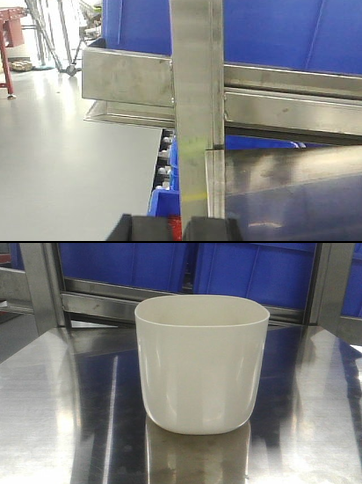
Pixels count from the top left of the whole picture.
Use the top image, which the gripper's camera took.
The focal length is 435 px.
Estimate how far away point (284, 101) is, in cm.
55.7
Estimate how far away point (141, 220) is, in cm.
11.5
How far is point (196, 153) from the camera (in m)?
0.573
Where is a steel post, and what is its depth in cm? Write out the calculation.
Position in the image: (195, 74)
Edge pixels: (174, 94), (222, 93)
Size in pixels = sqrt((222 - 174)**2 + (94 - 93)**2) = 48 px
True size ~ 6.0 cm
Depth = focal length * true size / size in pixels = 435 * 6.0 / 48 = 54.4 cm
